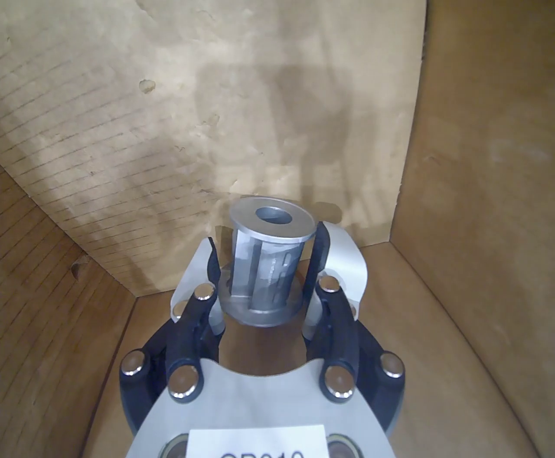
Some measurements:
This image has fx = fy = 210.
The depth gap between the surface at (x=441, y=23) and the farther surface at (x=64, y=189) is 30 millimeters.
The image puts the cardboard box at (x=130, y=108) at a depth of 93 millimeters.
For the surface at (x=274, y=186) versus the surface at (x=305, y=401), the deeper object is the surface at (x=274, y=186).
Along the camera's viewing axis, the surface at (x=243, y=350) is 135 millimeters out.
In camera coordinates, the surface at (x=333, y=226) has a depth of 112 millimeters.
